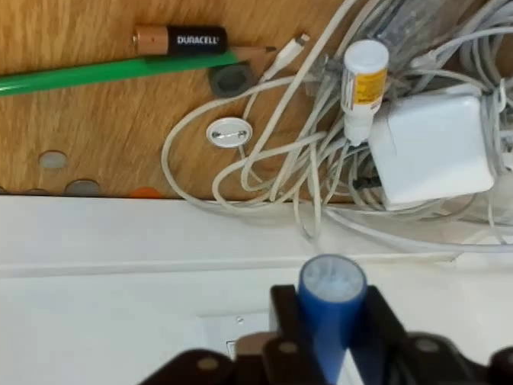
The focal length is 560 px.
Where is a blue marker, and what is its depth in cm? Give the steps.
Location: (330, 277)
Edges: (301, 308), (353, 325)
Size in the image = √((353 - 301)² + (325 - 308)²) = 55 px
True size ≈ 1.6 cm
Distance from the camera = focal length · true size / size in the image = 560 · 1.6 / 55 = 16.3 cm
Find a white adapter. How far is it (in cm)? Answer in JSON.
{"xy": [428, 149], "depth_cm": 38.5}
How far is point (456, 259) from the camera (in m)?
0.571
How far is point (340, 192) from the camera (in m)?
0.491
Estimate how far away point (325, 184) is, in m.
0.473
